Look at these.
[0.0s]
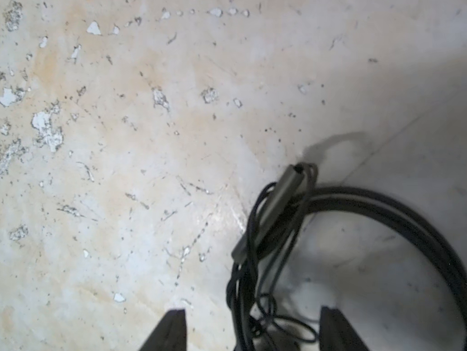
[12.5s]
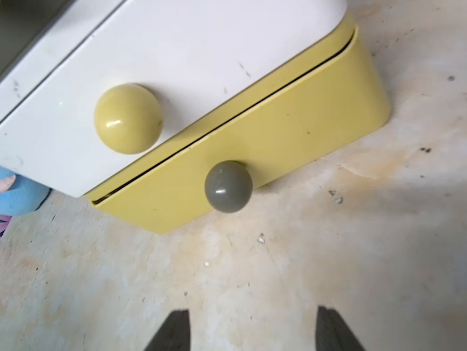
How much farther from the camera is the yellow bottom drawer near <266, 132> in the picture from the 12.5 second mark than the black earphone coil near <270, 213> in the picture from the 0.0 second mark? 6.1 cm
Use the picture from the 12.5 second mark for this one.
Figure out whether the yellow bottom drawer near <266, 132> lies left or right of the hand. Right
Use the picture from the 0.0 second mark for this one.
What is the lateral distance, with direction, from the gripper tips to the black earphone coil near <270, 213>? 0.8 cm to the right
